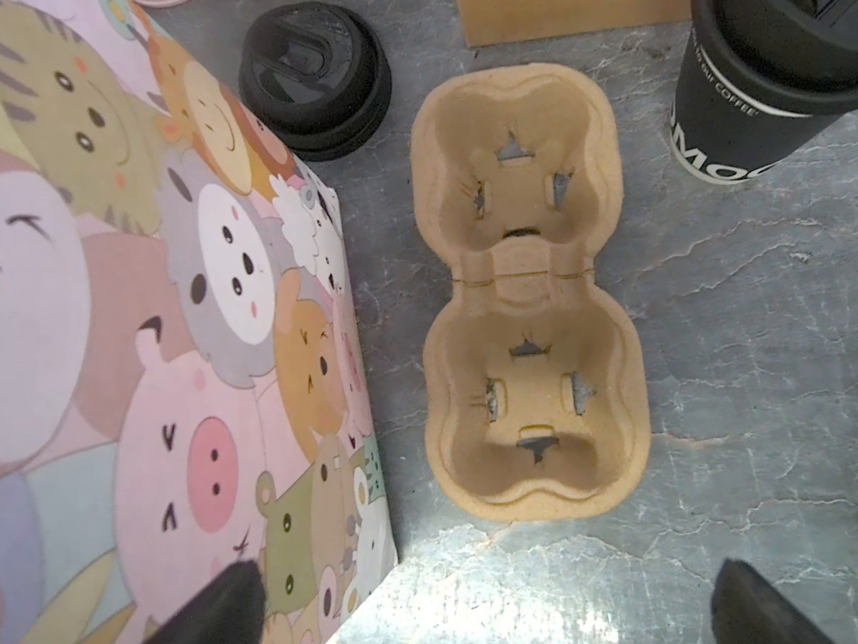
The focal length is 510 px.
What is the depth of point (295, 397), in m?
0.19
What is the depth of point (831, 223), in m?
0.28
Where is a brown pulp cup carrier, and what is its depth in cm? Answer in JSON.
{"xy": [531, 351], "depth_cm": 28.7}
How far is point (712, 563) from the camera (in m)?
0.26
